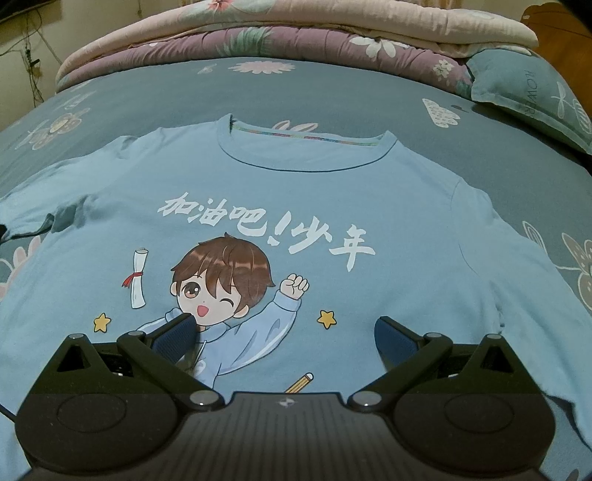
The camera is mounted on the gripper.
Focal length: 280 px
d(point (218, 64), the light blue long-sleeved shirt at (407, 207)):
62.4 centimetres
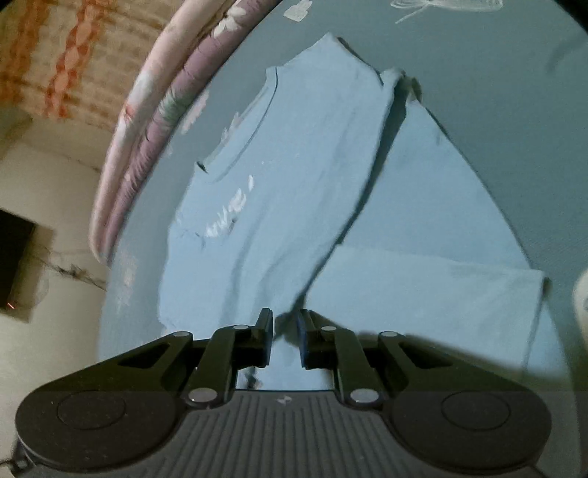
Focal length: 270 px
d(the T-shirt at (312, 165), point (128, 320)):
58.1 centimetres
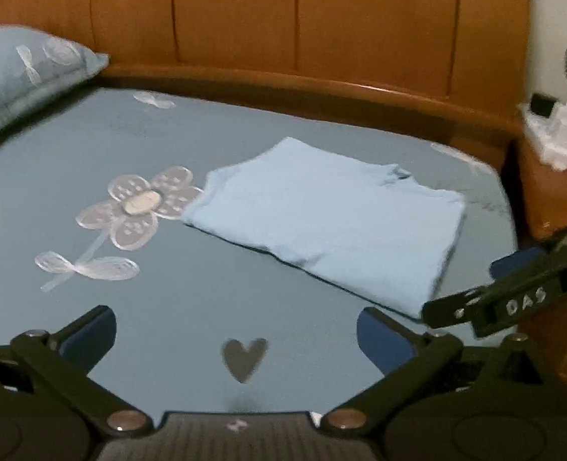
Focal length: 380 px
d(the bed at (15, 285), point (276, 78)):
50.7 centimetres
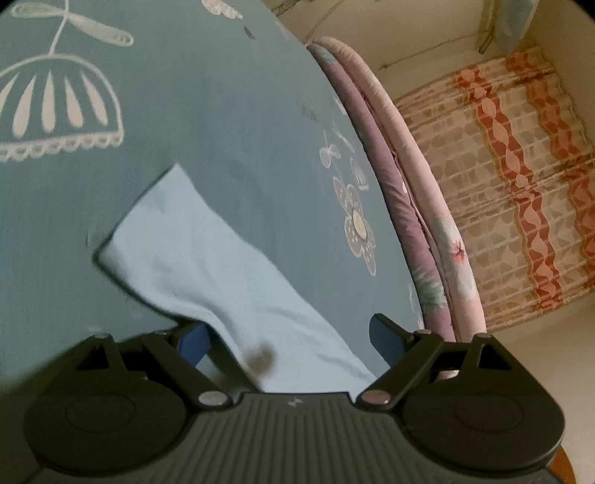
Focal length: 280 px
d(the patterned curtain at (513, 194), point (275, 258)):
249.8 centimetres
